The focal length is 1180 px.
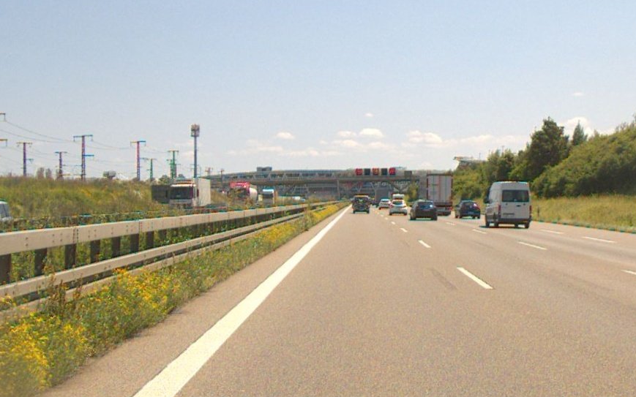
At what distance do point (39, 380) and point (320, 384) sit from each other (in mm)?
2453

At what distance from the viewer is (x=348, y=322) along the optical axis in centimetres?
1476

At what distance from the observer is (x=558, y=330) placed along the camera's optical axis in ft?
45.8

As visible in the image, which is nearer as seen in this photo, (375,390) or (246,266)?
(375,390)

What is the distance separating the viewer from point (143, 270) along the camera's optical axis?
1467 centimetres

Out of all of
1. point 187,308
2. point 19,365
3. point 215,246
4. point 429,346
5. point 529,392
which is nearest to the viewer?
point 19,365

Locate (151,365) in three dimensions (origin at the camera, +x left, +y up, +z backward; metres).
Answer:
(1.53, -1.47, -10.99)

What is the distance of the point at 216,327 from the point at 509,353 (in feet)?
12.6

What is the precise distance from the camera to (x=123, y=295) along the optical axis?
41.5 feet

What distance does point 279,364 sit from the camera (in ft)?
36.5

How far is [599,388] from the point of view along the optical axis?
9.67 m

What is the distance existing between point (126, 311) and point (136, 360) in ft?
5.06

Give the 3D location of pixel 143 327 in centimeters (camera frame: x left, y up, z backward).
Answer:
(195, -139, -1342)

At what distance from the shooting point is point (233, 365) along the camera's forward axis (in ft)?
35.9

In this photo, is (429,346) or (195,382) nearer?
(195,382)

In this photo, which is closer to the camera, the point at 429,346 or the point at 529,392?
the point at 529,392

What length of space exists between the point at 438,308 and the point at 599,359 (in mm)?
5467

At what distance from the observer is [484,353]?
39.0 ft

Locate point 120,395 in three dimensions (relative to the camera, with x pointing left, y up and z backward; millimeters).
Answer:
(1529, -1464, -9291)

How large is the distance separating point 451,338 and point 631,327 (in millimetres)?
2752

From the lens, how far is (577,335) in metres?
13.5

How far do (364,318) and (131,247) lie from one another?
412cm

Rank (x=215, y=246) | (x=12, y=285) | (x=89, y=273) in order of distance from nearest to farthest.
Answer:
1. (x=12, y=285)
2. (x=89, y=273)
3. (x=215, y=246)
